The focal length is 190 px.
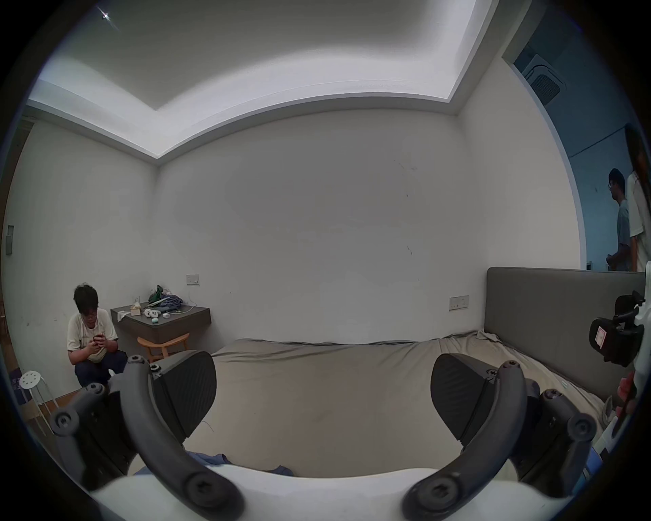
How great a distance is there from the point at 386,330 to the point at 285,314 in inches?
28.91

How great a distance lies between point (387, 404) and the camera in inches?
24.78

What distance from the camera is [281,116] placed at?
1340 millimetres

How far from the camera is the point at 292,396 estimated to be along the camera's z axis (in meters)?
0.733

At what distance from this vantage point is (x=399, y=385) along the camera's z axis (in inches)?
29.54

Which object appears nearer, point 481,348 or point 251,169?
point 481,348

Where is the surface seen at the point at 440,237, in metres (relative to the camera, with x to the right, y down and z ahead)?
(0.819, -0.167, 1.218)

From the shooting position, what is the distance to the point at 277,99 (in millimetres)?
1241

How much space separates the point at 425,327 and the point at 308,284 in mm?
909

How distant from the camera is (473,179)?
1.165m

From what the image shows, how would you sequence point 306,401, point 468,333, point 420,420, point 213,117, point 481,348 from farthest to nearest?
point 213,117 → point 468,333 → point 481,348 → point 306,401 → point 420,420

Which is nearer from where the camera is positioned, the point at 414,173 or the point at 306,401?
the point at 306,401

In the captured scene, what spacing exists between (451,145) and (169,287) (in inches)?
115.80

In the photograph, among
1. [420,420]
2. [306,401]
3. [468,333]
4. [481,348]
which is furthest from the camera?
[468,333]

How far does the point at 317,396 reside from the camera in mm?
734

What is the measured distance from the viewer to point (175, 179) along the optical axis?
1.543m

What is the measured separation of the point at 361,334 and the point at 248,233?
1.136 metres

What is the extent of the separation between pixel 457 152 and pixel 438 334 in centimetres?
145.6

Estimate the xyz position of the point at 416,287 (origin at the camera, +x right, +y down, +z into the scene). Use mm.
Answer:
(634, 180, 1244)

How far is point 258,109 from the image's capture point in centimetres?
126.8

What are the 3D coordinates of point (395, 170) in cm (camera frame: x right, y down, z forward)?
(51.1, -66.8, 126.0)

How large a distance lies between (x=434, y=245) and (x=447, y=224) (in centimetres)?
19.0

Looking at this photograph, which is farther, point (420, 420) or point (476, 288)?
point (476, 288)
